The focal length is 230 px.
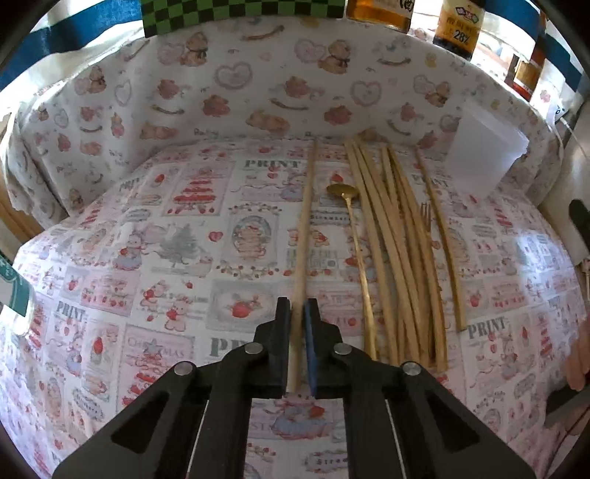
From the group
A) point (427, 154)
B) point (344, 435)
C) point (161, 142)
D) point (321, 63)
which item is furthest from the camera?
point (427, 154)

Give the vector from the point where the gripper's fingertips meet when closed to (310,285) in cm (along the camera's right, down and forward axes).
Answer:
(1.1, -1.0, 1.1)

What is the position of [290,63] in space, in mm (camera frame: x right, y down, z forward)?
(-3, -171, 161)

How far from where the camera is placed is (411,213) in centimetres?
17.8

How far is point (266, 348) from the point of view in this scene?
7.7 cm

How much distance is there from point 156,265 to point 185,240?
2.9 centimetres

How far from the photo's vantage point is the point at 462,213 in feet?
0.625

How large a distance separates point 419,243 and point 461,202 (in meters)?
0.108

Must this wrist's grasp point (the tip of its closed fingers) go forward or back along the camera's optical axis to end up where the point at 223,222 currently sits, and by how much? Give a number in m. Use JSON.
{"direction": "forward", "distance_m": 0.036}

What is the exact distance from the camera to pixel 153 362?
0.347 feet

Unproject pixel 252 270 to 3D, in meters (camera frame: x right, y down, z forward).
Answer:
(-0.027, 0.016, 0.145)

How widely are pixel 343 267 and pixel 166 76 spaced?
244mm

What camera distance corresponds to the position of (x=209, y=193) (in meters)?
0.184

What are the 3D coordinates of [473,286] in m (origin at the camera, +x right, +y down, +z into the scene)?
(0.150, 0.034, 0.143)

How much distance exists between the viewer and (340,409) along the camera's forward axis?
99mm

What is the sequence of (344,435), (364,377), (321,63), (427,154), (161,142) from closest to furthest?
(364,377) → (344,435) → (321,63) → (161,142) → (427,154)

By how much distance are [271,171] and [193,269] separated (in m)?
0.115

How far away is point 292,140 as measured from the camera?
0.774ft

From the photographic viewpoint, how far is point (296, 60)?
159mm

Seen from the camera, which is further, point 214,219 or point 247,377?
point 214,219

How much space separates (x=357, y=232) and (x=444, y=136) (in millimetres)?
216

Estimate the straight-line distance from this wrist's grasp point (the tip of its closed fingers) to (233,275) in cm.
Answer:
4.3

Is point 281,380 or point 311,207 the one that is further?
point 311,207

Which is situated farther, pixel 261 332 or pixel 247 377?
pixel 261 332

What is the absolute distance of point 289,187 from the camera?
0.627 ft

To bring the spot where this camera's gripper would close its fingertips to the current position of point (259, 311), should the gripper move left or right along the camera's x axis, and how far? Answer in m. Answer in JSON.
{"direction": "left", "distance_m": 0.020}
